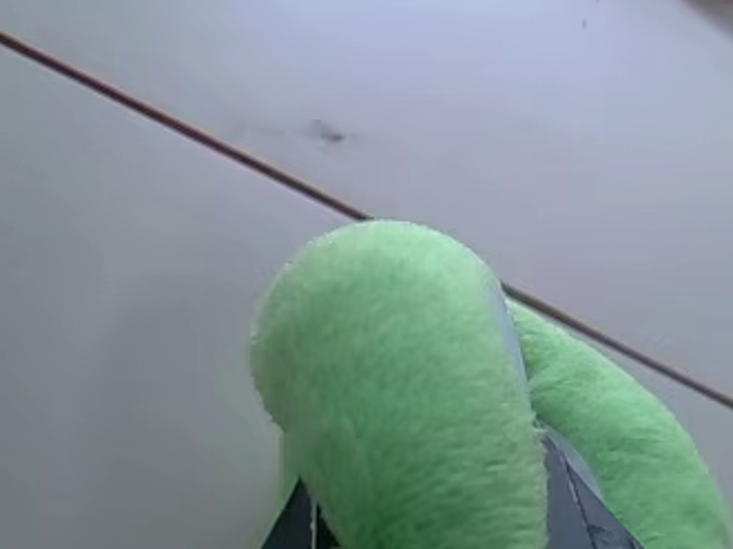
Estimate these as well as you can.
(1) Farther one, the green toy at pixel column 444, row 477 or the spot at column 647, row 452? Tell me briefly.
Solution: The spot at column 647, row 452, it's more distant.
(2) Farther one, the spot at column 621, row 5 or the spot at column 432, row 392? Tell me briefly.
Solution: The spot at column 621, row 5, it's more distant.
(3) Farther one, the spot at column 614, row 457 or the spot at column 89, row 80? Tell me briefly.
Solution: The spot at column 89, row 80, it's more distant.
